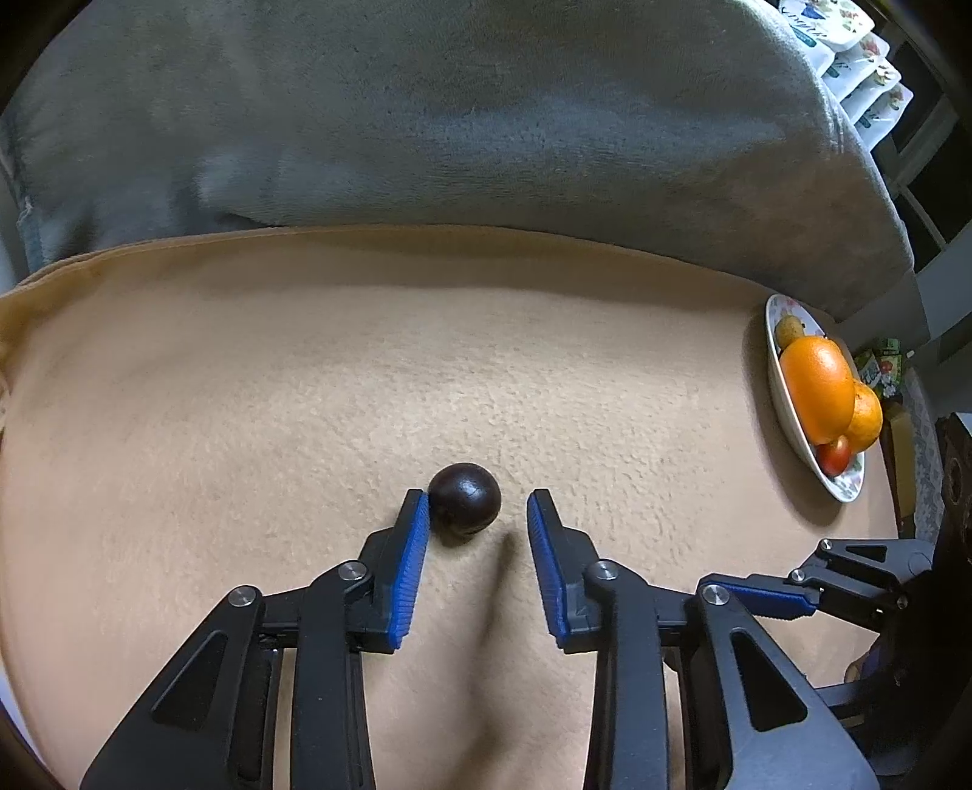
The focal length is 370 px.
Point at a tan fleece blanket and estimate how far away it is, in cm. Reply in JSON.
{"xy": [304, 377], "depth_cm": 11.9}
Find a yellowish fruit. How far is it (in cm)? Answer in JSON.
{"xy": [788, 330], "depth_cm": 18.8}
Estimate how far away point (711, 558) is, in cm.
13.6
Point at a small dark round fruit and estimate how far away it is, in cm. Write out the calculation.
Location: (465, 500)
Edges: (429, 504), (501, 498)
Size in the image = sqrt((501 - 429)**2 + (504 - 498)**2) = 72 px
True size ~ 2.2 cm
Depth = focal length * true size / size in the image = 370 * 2.2 / 72 = 11.3 cm
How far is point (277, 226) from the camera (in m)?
0.126
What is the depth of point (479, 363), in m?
0.141
